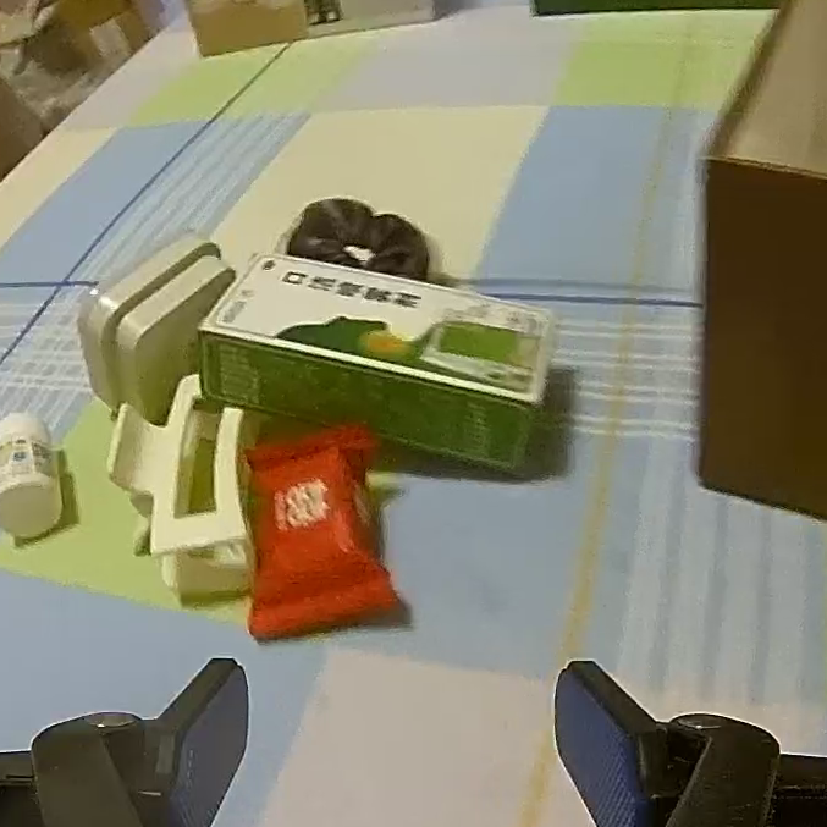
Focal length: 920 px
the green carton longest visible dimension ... 11.2 centimeters.
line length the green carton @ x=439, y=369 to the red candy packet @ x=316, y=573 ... 7.5 centimeters.
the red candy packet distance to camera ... 27.1 centimeters.
